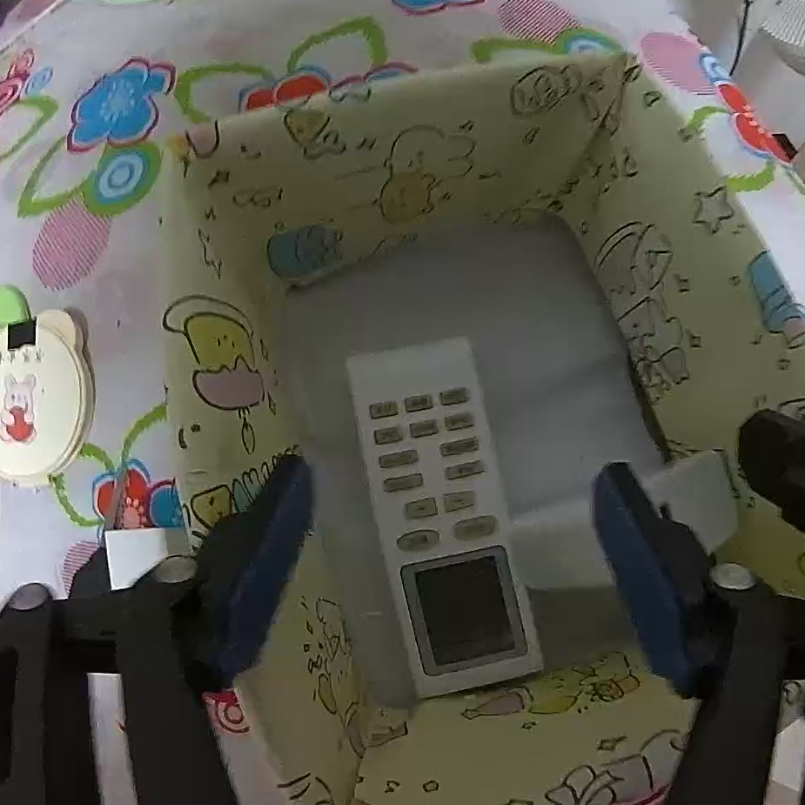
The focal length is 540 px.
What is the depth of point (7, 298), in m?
0.207
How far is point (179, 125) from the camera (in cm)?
25.7
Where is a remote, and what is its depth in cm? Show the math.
Pixel: (421, 419)
Edges: (376, 530), (505, 501)
Size in pixels = √((505 − 376)² + (530 − 501)²) = 132 px
Actual size ≈ 4.3 cm
Depth = focal length × actual size ÷ size in pixels = 540 × 4.3 ÷ 132 = 17.6 cm
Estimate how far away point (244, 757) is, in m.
0.150
